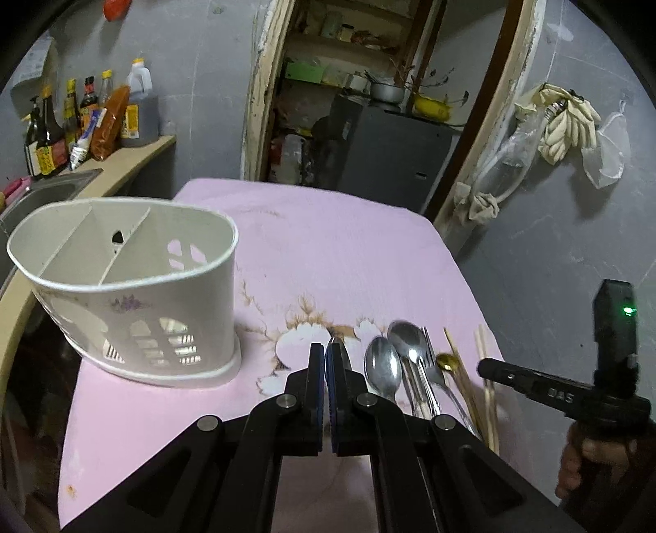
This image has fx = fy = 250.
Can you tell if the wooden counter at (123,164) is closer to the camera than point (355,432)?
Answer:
no
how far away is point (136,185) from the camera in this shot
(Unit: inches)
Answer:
23.5 inches
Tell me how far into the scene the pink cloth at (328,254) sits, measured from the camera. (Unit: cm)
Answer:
30.9 centimeters
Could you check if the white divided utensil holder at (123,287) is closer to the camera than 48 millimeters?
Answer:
no
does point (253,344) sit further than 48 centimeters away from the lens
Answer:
no
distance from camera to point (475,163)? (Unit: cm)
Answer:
66.7 centimeters
